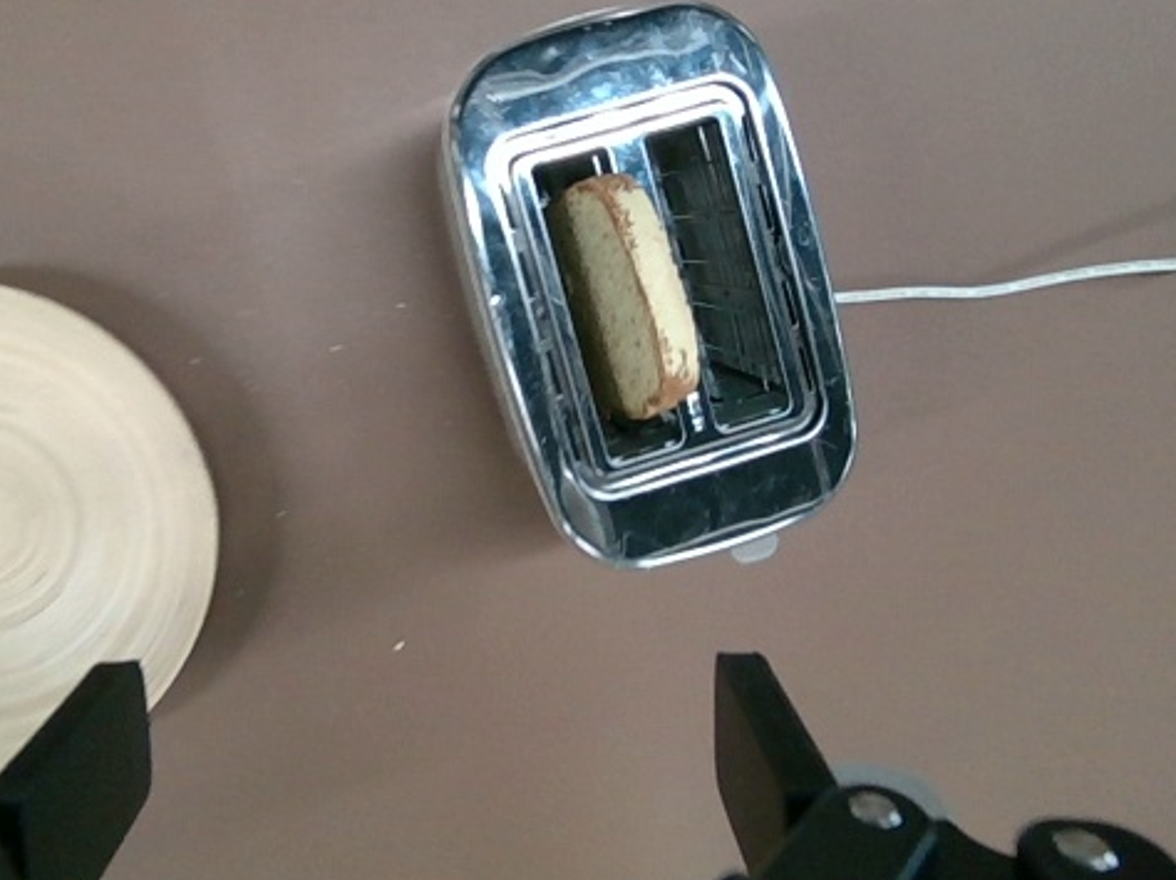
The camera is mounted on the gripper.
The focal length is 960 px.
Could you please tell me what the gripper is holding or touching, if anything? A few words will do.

Nothing; it's open and empty.

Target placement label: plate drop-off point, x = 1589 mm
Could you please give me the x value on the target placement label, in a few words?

1589 mm

6.4 cm wide hole, the toaster located at (529, 348) pass or not
Answer yes or no.

No.

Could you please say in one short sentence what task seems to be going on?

The robot seems to be toasting bread or taking it out of the toaster.

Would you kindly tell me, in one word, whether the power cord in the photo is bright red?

White

